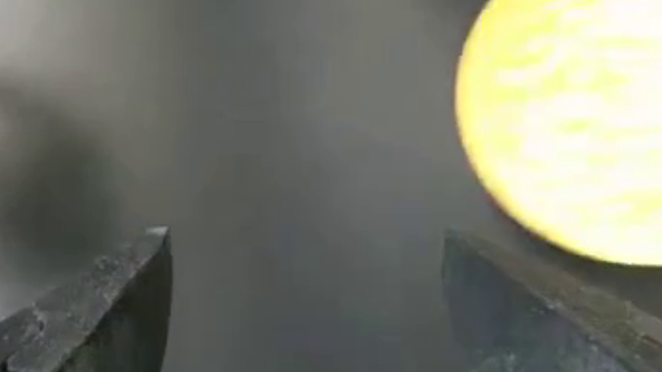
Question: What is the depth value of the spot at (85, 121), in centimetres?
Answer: around 36.0 cm

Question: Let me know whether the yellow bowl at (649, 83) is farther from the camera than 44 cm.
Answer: no

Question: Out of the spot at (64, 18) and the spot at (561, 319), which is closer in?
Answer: the spot at (561, 319)

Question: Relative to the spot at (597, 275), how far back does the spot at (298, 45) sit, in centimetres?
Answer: around 4.9 cm

